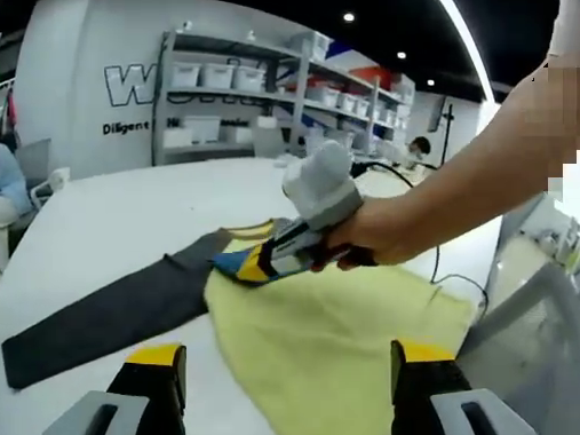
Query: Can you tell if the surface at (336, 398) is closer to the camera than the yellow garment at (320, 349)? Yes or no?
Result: yes
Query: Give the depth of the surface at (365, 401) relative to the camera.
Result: 17.4 cm
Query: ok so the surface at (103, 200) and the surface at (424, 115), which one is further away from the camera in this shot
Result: the surface at (424, 115)
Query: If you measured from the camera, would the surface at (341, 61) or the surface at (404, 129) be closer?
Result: the surface at (341, 61)
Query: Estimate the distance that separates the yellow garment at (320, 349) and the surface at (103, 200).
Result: 69.0 cm
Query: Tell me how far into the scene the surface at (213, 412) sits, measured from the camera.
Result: 15.1 cm
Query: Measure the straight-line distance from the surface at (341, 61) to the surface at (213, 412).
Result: 450.2 cm
